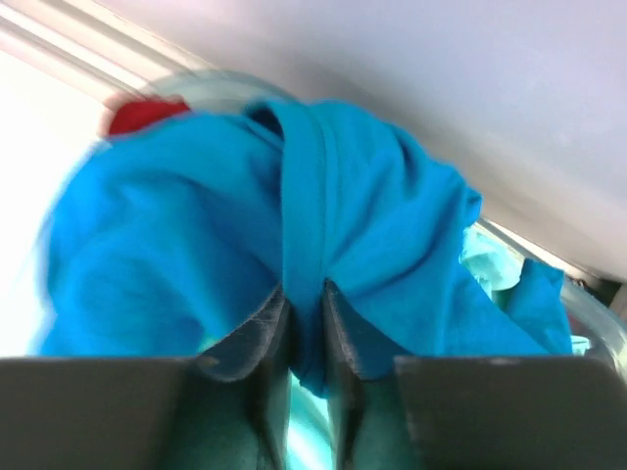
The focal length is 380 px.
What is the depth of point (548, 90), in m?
0.141
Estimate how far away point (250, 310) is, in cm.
15.0
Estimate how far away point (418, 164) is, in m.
0.177
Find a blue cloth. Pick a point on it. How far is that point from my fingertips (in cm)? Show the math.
Where the fingertips would meet: pixel (306, 289), depth: about 14.9 cm
Blue cloth: pixel (183, 217), depth: about 15.3 cm
Ahead = object depth - fingertip depth = 15.3 - 14.9 = 0.4 cm
Right of the fingertips: about -4.9 cm
Down from the fingertips: about -2.8 cm
Total distance = sqrt(ahead^2 + right^2 + down^2) = sqrt(0.4^2 + (-4.9)^2 + (-2.8)^2) = 5.7 cm
